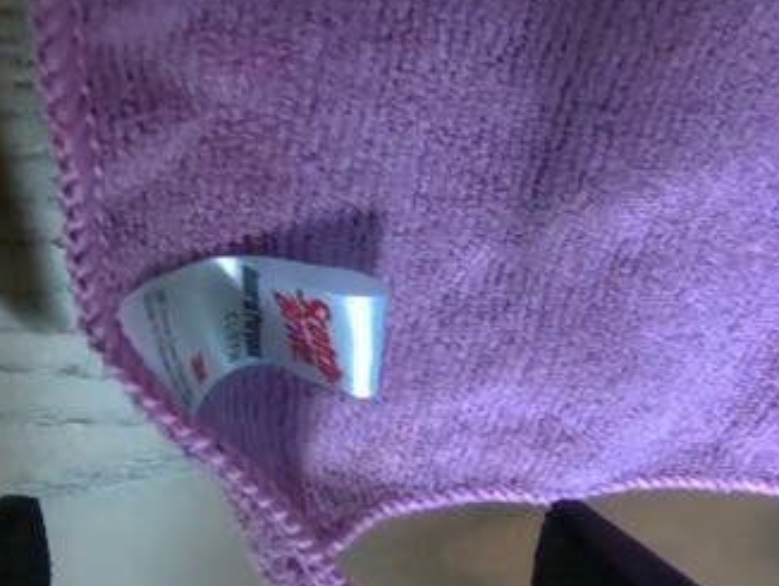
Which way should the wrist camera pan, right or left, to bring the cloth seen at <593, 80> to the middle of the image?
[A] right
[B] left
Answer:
A
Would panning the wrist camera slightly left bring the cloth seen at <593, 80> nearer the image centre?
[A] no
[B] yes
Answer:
A
